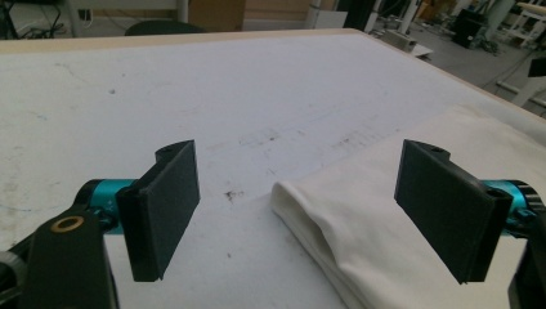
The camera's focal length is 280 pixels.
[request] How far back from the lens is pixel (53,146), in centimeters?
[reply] 18.9 cm
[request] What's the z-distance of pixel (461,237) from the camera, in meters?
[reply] 0.074 m
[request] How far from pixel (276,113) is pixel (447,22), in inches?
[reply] 162.9 in
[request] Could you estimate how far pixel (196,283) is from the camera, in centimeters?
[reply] 14.1 cm
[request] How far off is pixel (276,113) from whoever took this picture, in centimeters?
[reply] 27.9 cm
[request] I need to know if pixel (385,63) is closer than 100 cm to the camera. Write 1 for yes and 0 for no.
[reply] 1
